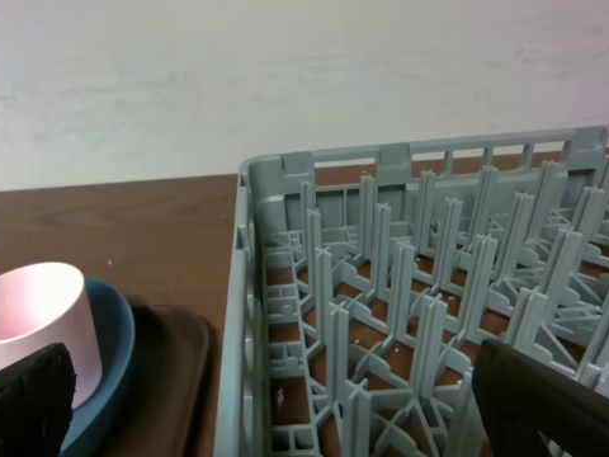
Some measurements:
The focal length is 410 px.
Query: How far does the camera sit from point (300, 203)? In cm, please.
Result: 42.6cm
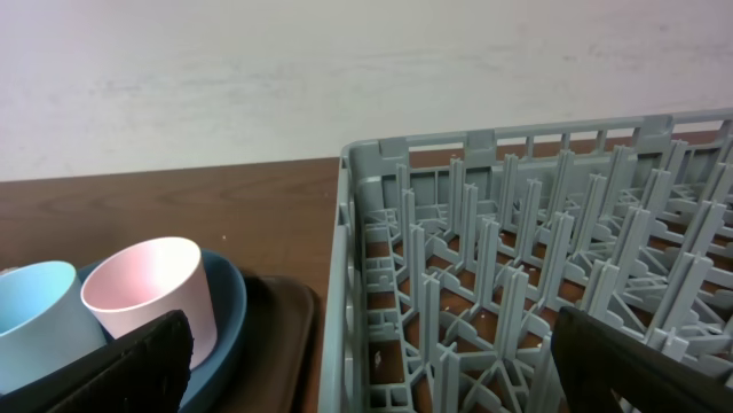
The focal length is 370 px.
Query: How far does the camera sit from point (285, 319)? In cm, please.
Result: 31.7cm
